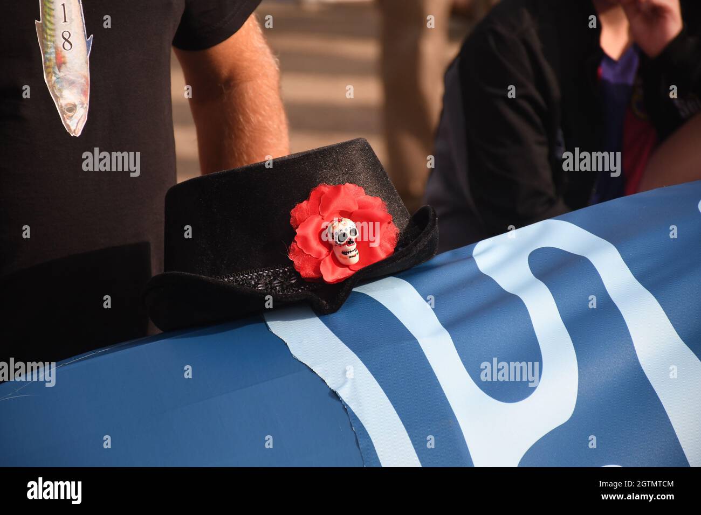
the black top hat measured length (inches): 11.4
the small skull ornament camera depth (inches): 42.4
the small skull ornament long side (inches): 1.9
